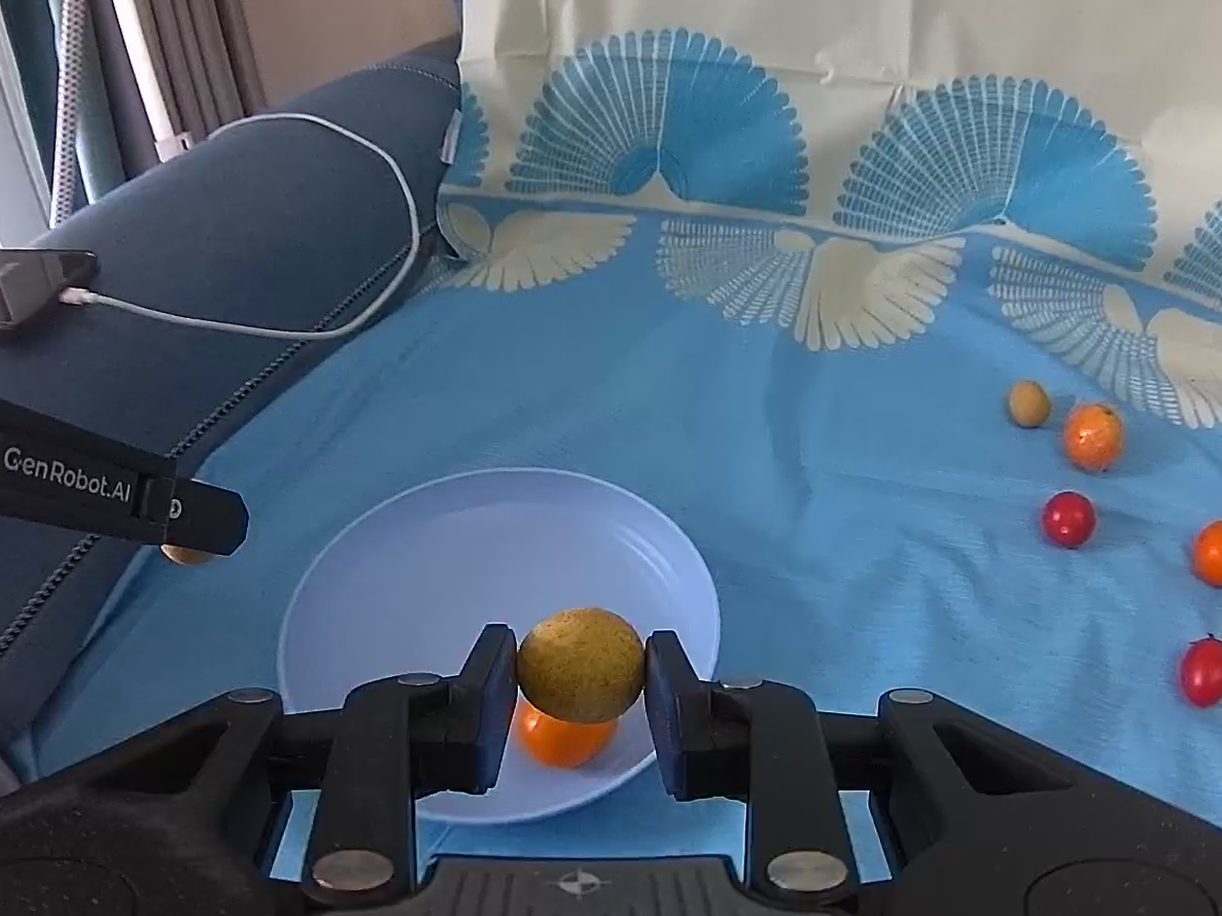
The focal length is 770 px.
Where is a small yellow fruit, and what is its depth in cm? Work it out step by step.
Pixel: (581, 666)
Edges: (580, 609), (580, 724)
Apparent size = 724 − 609 = 115 px
Actual size ≈ 2.0 cm
Depth = focal length × actual size / apparent size = 770 × 2.0 / 115 = 13.4 cm
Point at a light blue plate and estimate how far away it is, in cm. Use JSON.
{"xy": [455, 555], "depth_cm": 38.3}
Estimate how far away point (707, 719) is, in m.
0.097
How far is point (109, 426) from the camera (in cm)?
37.3
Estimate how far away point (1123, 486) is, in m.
0.372
